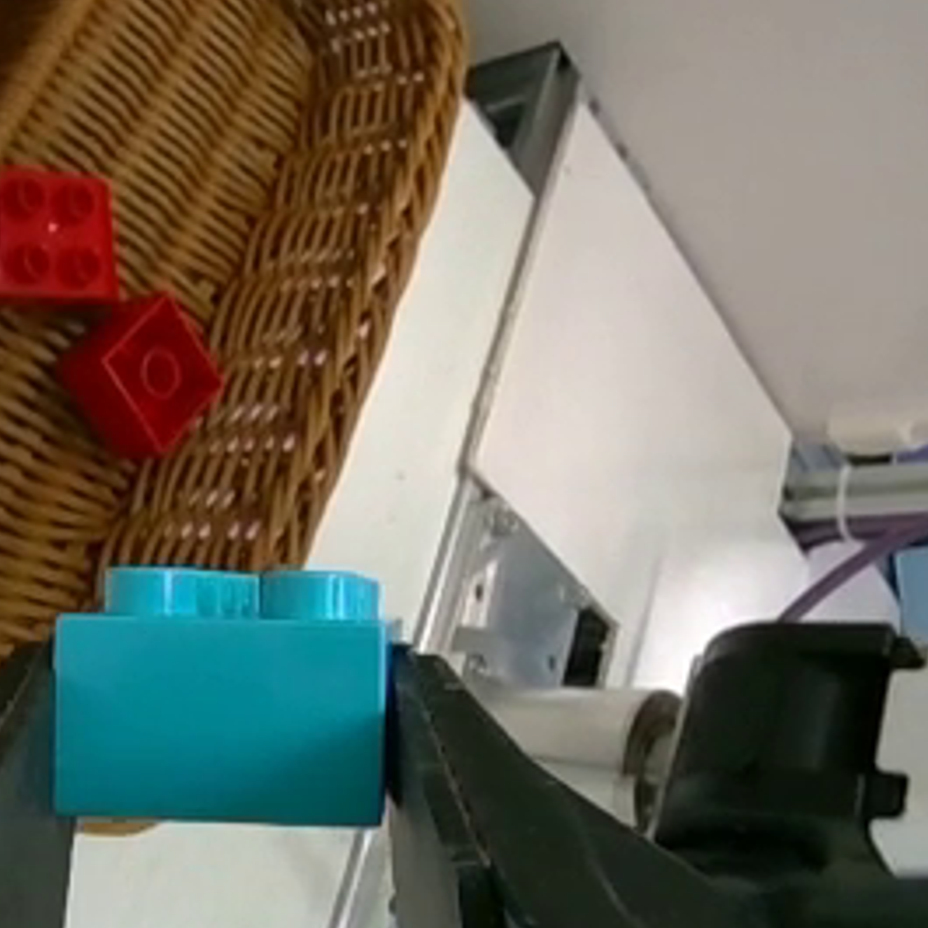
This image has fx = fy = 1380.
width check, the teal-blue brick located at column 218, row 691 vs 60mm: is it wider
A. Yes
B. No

B

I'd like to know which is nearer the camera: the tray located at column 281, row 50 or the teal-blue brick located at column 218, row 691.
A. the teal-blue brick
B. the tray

A

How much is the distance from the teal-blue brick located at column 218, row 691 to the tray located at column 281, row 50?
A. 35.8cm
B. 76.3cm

A

